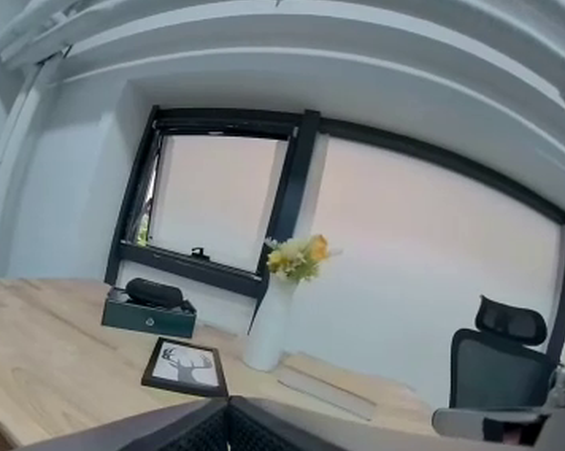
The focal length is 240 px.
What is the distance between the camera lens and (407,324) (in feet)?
3.392

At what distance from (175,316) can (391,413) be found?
1.905ft

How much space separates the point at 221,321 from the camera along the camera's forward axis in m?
1.073

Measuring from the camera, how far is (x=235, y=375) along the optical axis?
42.3 centimetres

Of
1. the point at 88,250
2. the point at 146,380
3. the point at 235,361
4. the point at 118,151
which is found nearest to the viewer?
the point at 146,380

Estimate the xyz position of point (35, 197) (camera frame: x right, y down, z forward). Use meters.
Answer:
(-1.412, -0.266, 0.982)

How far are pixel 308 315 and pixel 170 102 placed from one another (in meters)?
1.371

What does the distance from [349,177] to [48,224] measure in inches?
62.55

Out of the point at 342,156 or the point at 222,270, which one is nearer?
the point at 222,270

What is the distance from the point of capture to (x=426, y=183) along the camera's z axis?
118.2cm

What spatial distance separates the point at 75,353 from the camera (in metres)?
0.278

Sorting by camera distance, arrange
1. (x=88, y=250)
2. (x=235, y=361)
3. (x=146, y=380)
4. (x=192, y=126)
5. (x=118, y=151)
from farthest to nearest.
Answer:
1. (x=192, y=126)
2. (x=118, y=151)
3. (x=88, y=250)
4. (x=235, y=361)
5. (x=146, y=380)

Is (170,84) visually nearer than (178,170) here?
Yes

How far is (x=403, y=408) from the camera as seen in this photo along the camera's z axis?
47.4cm

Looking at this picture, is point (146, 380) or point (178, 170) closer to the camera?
point (146, 380)

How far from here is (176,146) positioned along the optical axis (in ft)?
4.514

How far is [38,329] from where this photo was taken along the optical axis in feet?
0.950

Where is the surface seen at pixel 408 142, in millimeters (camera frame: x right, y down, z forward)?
(622, -423, 1182)

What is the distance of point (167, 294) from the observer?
20.56 inches

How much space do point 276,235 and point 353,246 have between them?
0.363 meters

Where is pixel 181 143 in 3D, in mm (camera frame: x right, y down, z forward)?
(-580, -516, 1374)

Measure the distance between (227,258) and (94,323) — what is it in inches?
34.09

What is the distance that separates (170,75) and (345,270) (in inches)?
48.87
